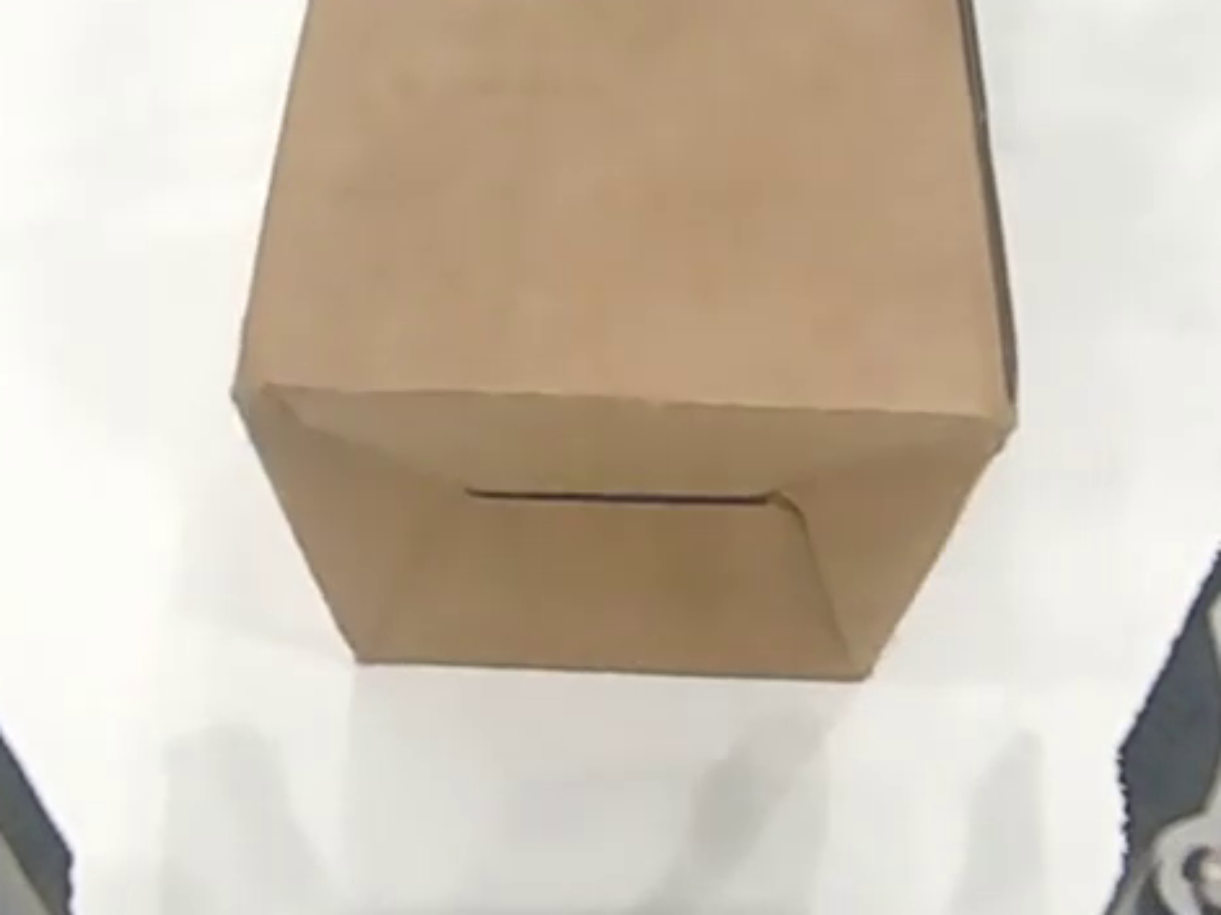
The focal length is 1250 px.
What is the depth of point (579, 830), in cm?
18.2
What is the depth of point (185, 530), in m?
0.206
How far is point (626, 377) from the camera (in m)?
0.122
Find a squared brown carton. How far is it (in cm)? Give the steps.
Location: (628, 330)
Endpoints: (264, 232), (1000, 251)
Size in pixels = √((1000 - 264)² + (251 - 232)²) = 736 px
True size ≈ 7.7 cm
Depth = focal length · true size / size in pixels = 1250 · 7.7 / 736 = 13.1 cm
